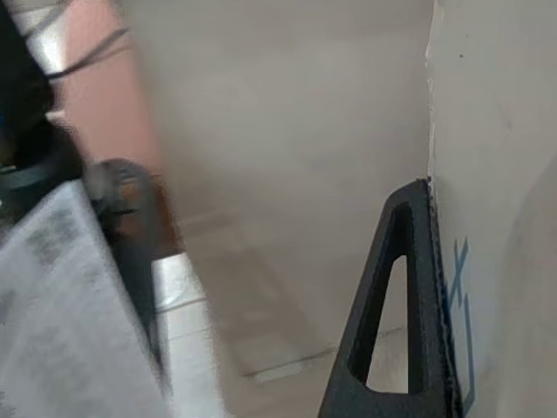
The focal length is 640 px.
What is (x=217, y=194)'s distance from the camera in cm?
83.5

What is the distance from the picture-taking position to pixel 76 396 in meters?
0.32

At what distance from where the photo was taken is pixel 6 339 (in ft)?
0.90

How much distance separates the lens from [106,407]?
349mm

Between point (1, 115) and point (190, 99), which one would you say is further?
point (190, 99)

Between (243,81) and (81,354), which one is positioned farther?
(243,81)

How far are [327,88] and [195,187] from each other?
210 millimetres

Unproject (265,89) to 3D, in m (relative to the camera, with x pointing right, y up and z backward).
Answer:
(-0.013, 0.138, -0.747)

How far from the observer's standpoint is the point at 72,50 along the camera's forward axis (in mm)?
1023

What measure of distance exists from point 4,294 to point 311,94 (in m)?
0.53

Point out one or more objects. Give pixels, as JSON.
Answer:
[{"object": "sign", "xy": [528, 177]}]

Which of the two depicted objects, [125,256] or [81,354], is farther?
[125,256]

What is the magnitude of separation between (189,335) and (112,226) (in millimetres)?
682

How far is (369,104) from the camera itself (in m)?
0.79

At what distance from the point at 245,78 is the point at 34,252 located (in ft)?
1.54

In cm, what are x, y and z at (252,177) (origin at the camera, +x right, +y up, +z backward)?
(-3.1, 3.9, -82.8)

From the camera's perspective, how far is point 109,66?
0.98 m

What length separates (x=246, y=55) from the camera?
2.346 feet
